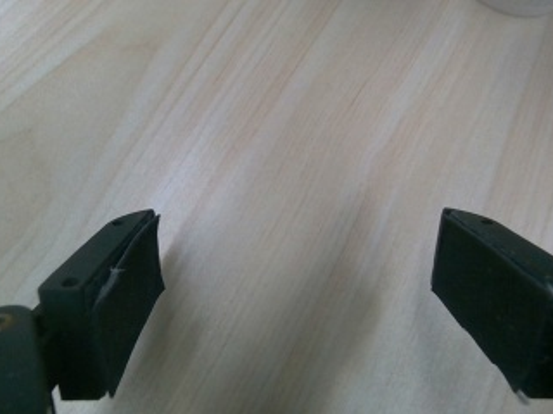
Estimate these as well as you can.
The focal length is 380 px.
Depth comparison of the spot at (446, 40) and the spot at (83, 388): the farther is the spot at (446, 40).
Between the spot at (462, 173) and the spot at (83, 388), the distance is 0.133 m.
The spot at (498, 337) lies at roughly 0.075 m from the camera.
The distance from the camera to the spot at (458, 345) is 0.119 m.
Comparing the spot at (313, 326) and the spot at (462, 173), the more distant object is the spot at (462, 173).
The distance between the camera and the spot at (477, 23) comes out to 0.164 m.
